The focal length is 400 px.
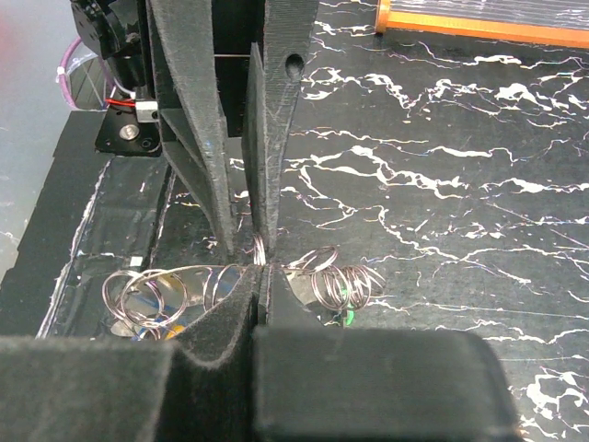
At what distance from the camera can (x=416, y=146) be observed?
0.410 metres

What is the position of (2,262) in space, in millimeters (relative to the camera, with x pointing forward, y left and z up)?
(347, 262, -38)

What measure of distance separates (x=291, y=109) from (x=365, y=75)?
1.089 feet

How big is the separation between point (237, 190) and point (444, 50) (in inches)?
12.05

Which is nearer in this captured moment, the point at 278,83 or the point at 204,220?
the point at 278,83

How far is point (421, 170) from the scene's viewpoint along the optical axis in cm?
39.6

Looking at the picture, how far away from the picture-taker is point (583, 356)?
0.312 meters

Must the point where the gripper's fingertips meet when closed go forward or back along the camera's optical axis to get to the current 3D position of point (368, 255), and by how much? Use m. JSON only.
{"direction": "forward", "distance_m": 0.204}

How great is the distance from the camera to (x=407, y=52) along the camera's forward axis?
47.7 centimetres

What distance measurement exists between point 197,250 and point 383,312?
0.169 m

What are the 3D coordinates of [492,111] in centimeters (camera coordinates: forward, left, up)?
(43.2, -21.2, 11.7)

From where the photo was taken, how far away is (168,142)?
0.660ft

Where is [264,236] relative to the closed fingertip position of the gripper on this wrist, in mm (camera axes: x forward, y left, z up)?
(17, 1, 13)

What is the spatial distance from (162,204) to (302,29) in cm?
26.9

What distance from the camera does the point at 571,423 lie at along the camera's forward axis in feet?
0.950

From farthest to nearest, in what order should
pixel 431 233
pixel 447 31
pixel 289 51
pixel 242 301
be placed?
1. pixel 447 31
2. pixel 431 233
3. pixel 289 51
4. pixel 242 301

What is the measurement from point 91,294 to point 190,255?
0.089 metres

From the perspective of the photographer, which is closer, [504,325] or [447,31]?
[504,325]

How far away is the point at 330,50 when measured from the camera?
48.0cm

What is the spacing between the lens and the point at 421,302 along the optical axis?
1.091 feet

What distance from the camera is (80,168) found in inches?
15.60

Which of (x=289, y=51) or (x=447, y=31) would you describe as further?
(x=447, y=31)

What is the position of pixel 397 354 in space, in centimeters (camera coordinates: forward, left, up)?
(3.3, -0.8, -1.1)

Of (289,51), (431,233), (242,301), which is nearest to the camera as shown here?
(242,301)

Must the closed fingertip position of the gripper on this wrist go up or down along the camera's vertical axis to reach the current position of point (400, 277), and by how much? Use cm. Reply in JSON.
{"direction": "down", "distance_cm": 2.9}

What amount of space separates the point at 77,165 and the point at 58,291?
13.4 cm

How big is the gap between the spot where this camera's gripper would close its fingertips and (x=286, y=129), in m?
0.058
